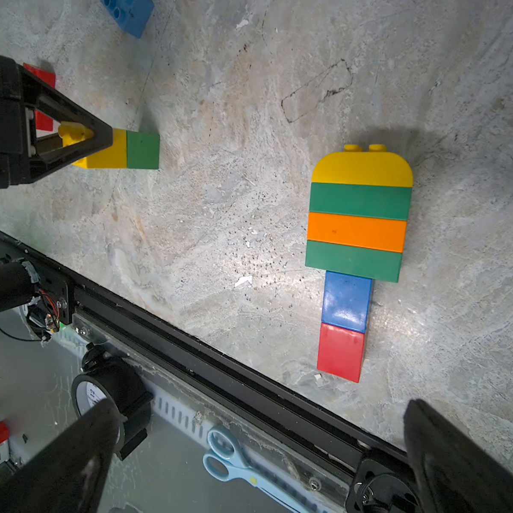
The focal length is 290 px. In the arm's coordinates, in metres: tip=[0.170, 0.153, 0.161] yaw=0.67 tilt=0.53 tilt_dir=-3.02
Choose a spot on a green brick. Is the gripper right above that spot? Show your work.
Green brick: at (362, 262)
Going straight down, the gripper lands at: (339, 296)
Gap right in the image ≈ 0.014 m
Gap up in the image ≈ 0.024 m
Image right, in the arm's axes = (cos(yaw), sin(yaw)) = (cos(0.67), sin(0.67)) = (0.784, 0.621)
Image up, in the arm's axes = (-sin(yaw), cos(yaw)) = (-0.621, 0.784)
Move = gap right × image right + gap up × image up = 0.014 × (0.784, 0.621) + 0.024 × (-0.621, 0.784) = (-0.004, 0.028) m
Target = tip + move = (0.170, 0.153) + (-0.004, 0.028) = (0.166, 0.181) m
Length of the move = √((-0.004)² + 0.028²) = 0.028 m
Lined up (within 0.02 m)? 0.028 ≥ 0.02, so no
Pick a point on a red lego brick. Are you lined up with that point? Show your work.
Red lego brick: at (342, 343)
Going straight down, the gripper lands at: (339, 296)
Gap right in the image ≈ 0.004 m
Gap up in the image ≈ -0.034 m
Image right, in the arm's axes = (cos(yaw), sin(yaw)) = (cos(0.67), sin(0.67)) = (0.784, 0.621)
Image up, in the arm's axes = (-sin(yaw), cos(yaw)) = (-0.621, 0.784)
Move = gap right × image right + gap up × image up = 0.004 × (0.784, 0.621) + (-0.034) × (-0.621, 0.784) = (0.024, -0.024) m
Target = tip + move = (0.170, 0.153) + (0.024, -0.024) = (0.194, 0.129) m
Length of the move = √(0.024² + (-0.024)²) = 0.034 m
Lined up (within 0.02 m)? 0.034 ≥ 0.02, so no
